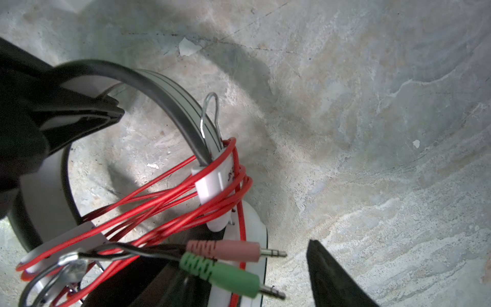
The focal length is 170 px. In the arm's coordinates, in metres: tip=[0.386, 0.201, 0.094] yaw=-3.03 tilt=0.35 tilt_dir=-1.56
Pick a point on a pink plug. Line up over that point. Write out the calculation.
Pink plug: pixel (225, 249)
Going straight down, the gripper lands at: (247, 191)
Offset right in the image ≈ -0.010 m
Offset up in the image ≈ 0.014 m (measured in the arm's xy plane; from this camera angle, the point appears below the landing spot)
Image right, in the arm's axes = (cos(yaw), sin(yaw)) = (cos(-3.03), sin(-3.03)) = (-0.994, -0.111)
Image up, in the arm's axes = (-sin(yaw), cos(yaw)) = (0.111, -0.994)
Move = offset right · image right + offset up · image up = -0.010 · (-0.994, -0.111) + 0.014 · (0.111, -0.994) = (0.011, -0.013) m
New position = tip + move = (0.386, 0.201) + (0.011, -0.013) = (0.397, 0.188) m
Length of the move = √(0.011² + (-0.013)²) = 0.017 m
Lined up before moving (within 0.02 m)? 0.017 < 0.02, so yes
